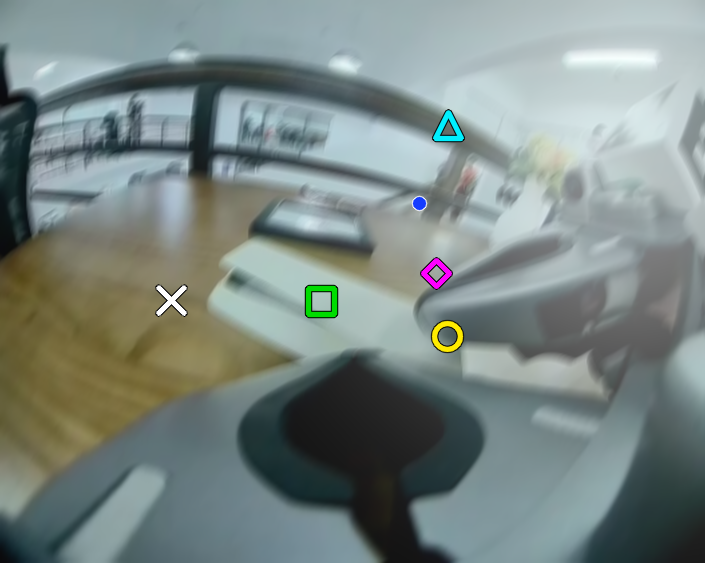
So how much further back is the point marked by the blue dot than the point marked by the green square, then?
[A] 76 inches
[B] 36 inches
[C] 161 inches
A
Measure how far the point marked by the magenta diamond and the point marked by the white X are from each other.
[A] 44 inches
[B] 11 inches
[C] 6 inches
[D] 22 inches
B
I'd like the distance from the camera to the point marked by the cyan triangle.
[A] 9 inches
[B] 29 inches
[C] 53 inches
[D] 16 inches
D
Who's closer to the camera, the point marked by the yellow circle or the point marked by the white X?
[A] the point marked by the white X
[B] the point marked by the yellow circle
B
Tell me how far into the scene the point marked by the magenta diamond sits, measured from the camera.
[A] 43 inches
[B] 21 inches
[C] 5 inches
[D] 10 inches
D
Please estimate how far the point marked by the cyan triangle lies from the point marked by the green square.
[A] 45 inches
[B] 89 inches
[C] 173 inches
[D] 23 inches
D
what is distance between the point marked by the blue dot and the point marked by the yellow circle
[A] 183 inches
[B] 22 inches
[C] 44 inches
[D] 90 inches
D
